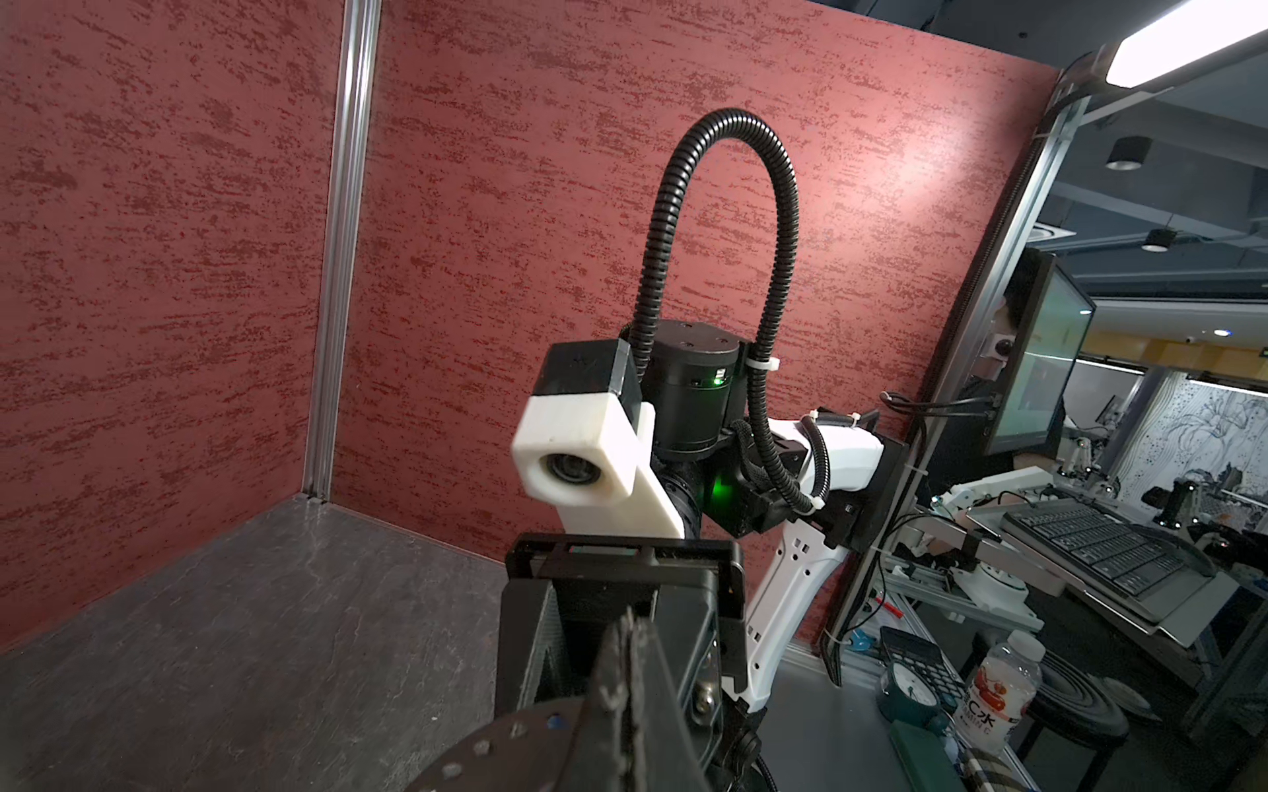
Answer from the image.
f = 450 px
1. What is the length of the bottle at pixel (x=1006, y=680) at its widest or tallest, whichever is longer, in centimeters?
18.0 cm
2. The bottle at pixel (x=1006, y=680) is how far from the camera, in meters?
0.658 m
